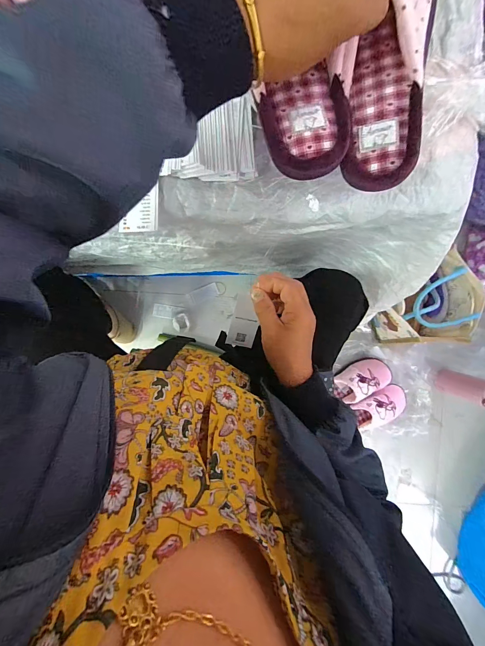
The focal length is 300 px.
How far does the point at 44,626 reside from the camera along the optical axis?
108 millimetres

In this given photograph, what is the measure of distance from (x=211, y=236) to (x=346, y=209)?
181 millimetres

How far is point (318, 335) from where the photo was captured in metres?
0.500

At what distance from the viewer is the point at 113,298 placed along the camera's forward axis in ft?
2.851

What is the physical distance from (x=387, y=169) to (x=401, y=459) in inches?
35.17

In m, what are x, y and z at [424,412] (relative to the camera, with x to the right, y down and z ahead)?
(0.534, 0.264, 0.889)

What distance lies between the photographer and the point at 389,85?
285mm

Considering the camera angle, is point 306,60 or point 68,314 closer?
point 306,60

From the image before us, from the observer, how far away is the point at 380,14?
0.746ft

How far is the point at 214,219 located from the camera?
375mm

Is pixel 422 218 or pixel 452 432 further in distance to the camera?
pixel 452 432

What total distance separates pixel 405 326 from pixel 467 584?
0.848 metres

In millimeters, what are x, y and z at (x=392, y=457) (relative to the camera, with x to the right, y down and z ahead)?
(447, 399, 899)

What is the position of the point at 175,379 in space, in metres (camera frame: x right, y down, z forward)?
(-0.062, 0.052, 0.279)

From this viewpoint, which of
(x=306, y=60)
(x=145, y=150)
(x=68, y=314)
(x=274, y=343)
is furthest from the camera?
(x=68, y=314)

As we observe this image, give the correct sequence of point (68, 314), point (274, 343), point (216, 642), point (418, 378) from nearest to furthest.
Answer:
point (216, 642) < point (274, 343) < point (68, 314) < point (418, 378)

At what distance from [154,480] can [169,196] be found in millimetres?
312

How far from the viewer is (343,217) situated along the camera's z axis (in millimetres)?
381

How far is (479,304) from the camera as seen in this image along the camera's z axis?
27.42 inches

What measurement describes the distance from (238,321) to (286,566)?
34.2 centimetres

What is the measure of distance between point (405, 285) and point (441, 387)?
53.3 cm

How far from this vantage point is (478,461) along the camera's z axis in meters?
0.921

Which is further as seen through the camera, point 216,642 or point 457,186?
point 457,186
